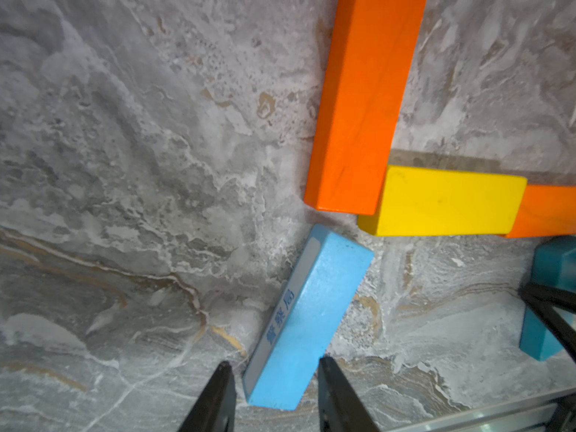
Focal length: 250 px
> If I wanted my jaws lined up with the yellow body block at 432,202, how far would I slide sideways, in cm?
7.3 centimeters right
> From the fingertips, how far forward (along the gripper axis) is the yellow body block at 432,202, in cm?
4.6 centimeters
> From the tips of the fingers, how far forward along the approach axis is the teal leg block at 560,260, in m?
0.074 meters
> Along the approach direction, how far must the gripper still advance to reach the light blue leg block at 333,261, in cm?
2.9 centimeters
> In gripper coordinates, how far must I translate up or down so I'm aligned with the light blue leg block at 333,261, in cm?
2.6 centimeters up
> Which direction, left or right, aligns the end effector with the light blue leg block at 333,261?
right
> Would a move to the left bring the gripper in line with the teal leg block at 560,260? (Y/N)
N
